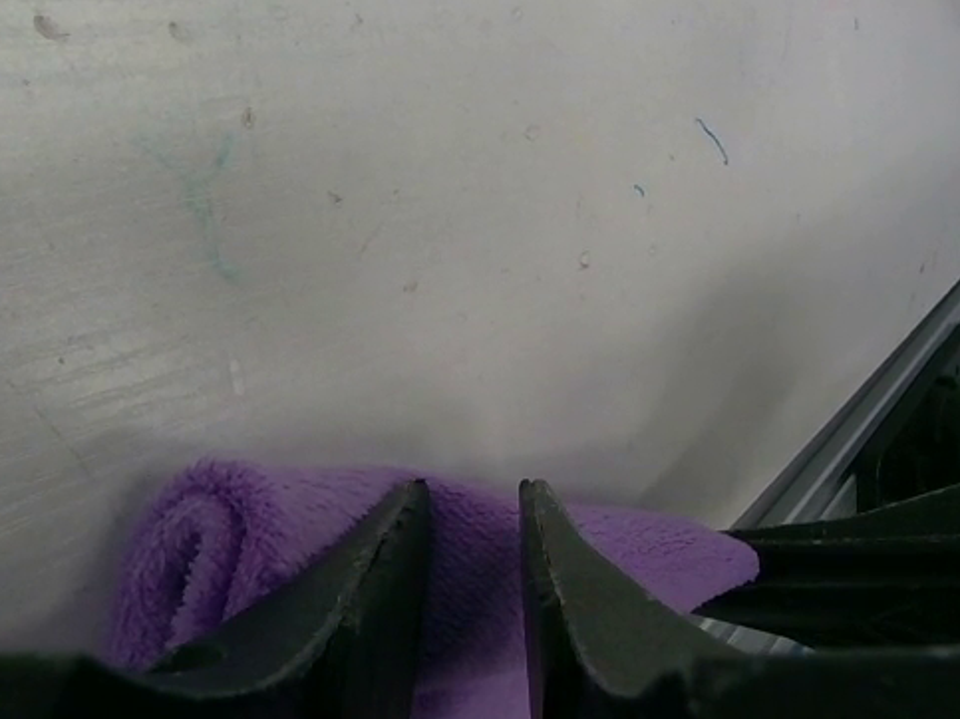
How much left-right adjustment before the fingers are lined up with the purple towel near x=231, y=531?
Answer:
Left by 3.6 cm.
